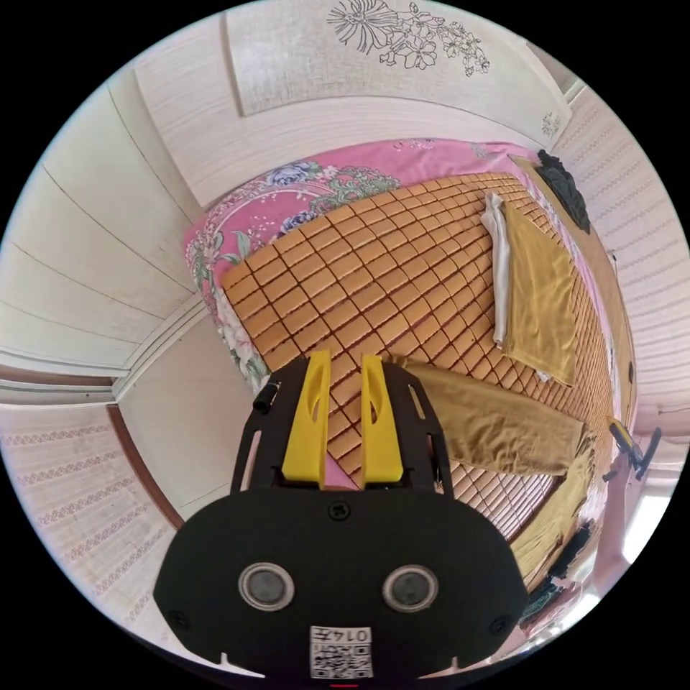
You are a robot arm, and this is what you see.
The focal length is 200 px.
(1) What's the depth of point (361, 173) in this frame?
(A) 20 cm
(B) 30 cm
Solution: B
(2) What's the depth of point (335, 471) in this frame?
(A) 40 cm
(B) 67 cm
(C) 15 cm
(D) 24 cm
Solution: D
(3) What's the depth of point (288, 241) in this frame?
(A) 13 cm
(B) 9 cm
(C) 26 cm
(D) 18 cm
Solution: C
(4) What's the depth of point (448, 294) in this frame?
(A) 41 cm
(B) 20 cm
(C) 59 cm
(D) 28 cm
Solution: D
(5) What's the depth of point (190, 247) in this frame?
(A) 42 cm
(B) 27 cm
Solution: B
